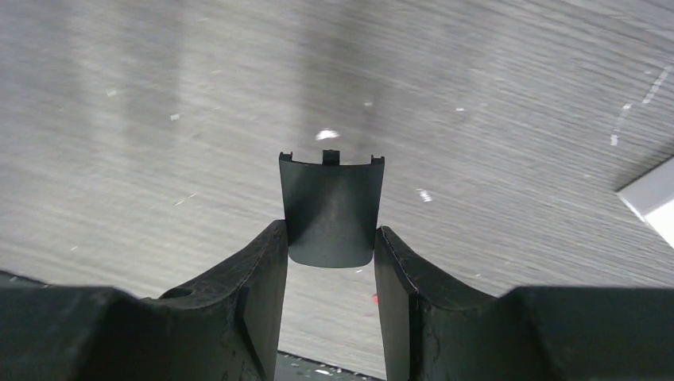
> Looking at the picture, what's the actual width of the small black back cover at <331, 190> in mm? Roughly is fine. Format: JSON
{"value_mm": 37}
